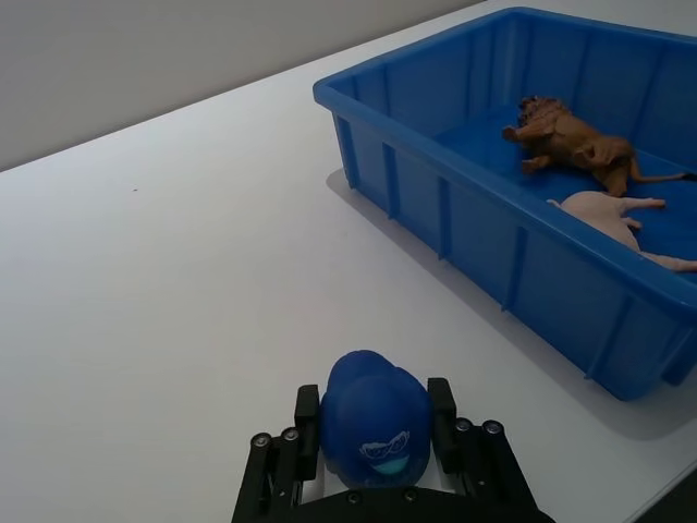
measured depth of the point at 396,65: 0.272m.
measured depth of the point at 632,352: 0.149m.
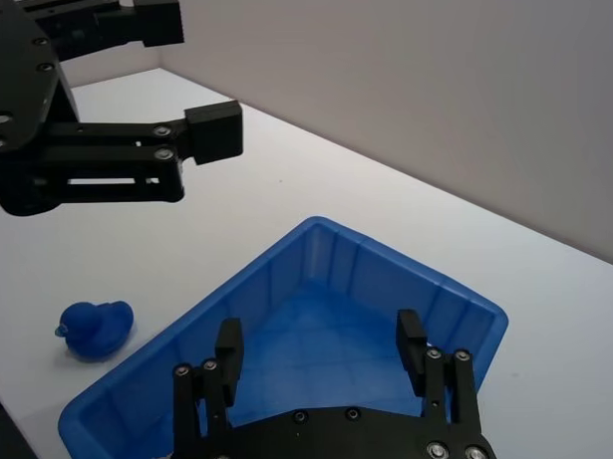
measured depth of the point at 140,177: 0.122m.
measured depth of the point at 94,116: 0.619m.
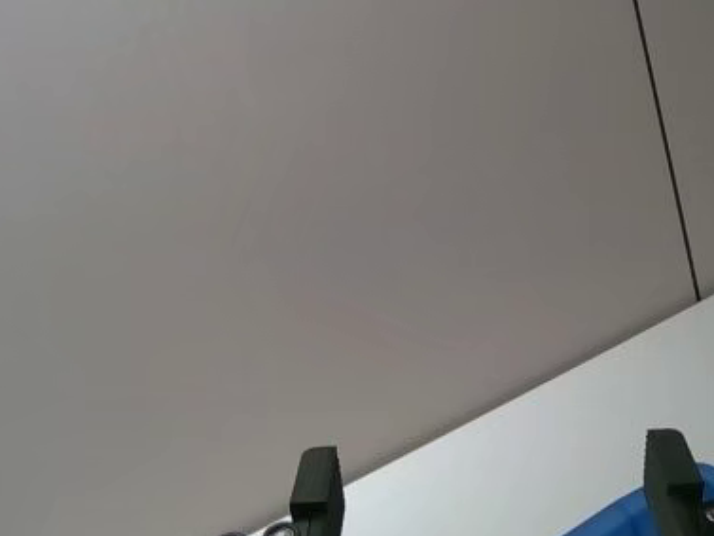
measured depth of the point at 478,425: 0.603m.
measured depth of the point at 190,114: 0.503m.
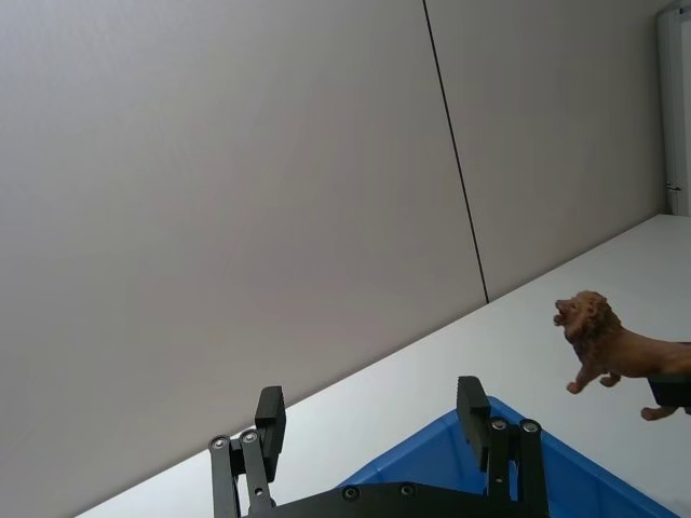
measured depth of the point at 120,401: 0.494m.
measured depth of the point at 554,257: 0.733m.
